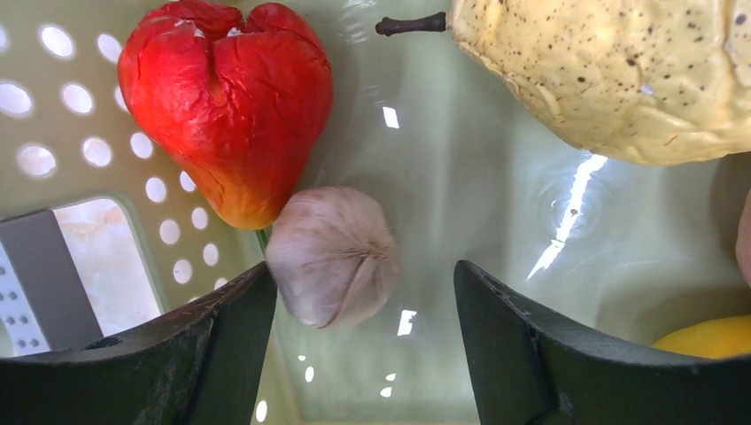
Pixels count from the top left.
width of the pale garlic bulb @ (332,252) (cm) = 4.1
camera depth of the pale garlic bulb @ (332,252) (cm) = 12.1
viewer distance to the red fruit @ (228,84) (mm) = 91
